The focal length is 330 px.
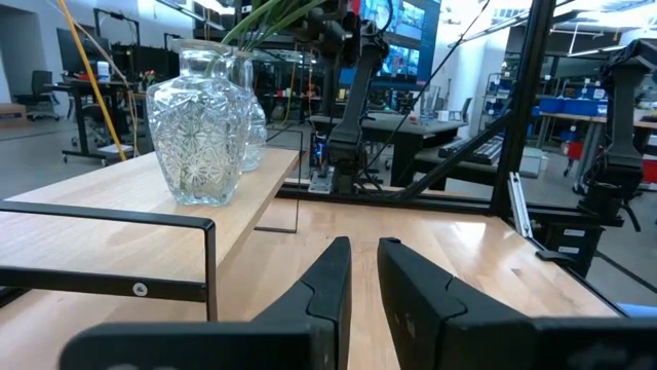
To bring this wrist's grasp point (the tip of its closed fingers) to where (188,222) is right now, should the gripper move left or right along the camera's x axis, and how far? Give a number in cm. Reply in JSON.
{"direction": "left", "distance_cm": 8.1}

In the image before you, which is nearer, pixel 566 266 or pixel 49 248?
pixel 49 248

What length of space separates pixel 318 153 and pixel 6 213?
2.292 feet

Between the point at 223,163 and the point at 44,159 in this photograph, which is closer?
the point at 223,163

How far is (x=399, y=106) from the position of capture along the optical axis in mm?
1537

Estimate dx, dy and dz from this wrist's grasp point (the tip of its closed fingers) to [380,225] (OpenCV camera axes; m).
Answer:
(0.088, 0.055, 0.556)

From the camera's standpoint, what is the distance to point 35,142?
4257 millimetres

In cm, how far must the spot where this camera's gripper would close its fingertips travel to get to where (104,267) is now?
15.0

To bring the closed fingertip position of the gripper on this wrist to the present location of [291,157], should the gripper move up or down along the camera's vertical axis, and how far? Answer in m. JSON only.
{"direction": "up", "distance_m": 0.065}

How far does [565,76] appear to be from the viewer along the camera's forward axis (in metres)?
4.311

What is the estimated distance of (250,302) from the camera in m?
0.406

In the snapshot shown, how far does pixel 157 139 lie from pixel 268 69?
399.0 centimetres

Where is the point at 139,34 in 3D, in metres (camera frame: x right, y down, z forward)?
(-2.495, -1.997, 4.271)

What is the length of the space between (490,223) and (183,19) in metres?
4.840

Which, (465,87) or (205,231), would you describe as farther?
(465,87)

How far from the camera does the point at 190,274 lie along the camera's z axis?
17.9 centimetres

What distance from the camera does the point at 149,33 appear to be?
4316mm

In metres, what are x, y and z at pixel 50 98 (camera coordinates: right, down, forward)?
(-4.018, -1.292, 4.709)

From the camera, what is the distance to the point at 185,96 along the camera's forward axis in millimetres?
244

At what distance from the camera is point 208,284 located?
6.78 inches

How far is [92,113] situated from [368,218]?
177.09 inches

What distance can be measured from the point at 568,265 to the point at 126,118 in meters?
5.041

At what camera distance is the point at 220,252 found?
8.23 inches

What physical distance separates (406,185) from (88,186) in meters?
0.986

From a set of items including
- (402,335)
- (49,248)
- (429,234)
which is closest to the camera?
(402,335)

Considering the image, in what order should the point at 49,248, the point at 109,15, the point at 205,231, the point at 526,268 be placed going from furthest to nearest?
the point at 109,15 → the point at 526,268 → the point at 49,248 → the point at 205,231

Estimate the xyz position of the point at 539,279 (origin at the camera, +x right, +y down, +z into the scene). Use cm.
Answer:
(32.5, 14.1, 51.4)
